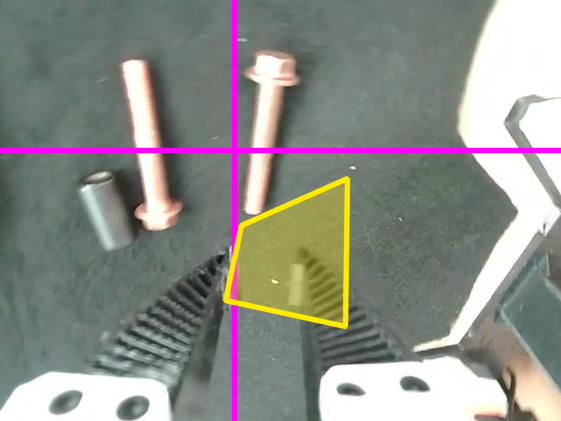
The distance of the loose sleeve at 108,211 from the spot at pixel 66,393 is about 0.129 m.
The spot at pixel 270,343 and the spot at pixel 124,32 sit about 0.178 m from each other.
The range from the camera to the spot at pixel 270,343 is 0.235 m.
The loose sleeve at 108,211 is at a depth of 0.187 m.
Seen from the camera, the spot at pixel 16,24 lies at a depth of 0.153 m.
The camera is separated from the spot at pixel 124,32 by 0.155 m.
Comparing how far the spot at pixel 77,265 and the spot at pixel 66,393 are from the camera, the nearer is the spot at pixel 66,393.
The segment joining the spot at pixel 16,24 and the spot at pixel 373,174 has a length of 0.159 m.
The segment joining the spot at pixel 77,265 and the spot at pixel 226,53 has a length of 0.130 m.
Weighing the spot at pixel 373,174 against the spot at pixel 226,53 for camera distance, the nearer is the spot at pixel 226,53.
